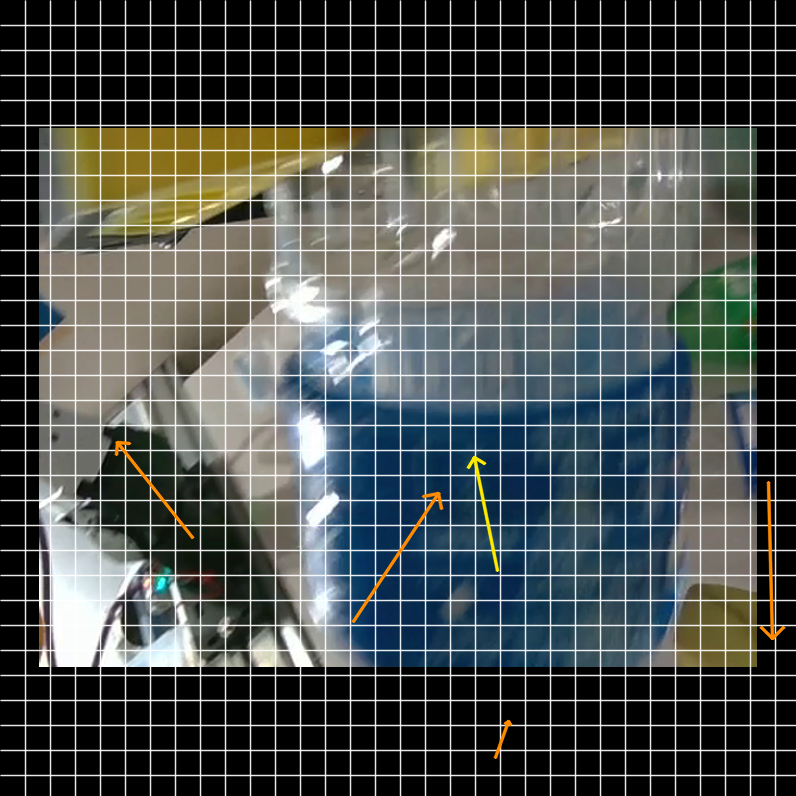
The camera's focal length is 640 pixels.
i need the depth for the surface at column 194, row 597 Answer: Around 52.0 cm.
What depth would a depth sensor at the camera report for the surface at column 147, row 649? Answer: Looks like 52.6 cm.
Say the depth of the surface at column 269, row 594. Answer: Roughly 49.9 cm from the viewpoint.
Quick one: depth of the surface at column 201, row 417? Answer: Its depth is about 67.9 cm.
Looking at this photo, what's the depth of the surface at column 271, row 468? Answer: I'd say 58.0 cm.
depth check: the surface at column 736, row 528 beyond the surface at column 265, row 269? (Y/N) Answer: N
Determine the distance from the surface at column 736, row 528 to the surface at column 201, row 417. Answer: About 50.8 cm.
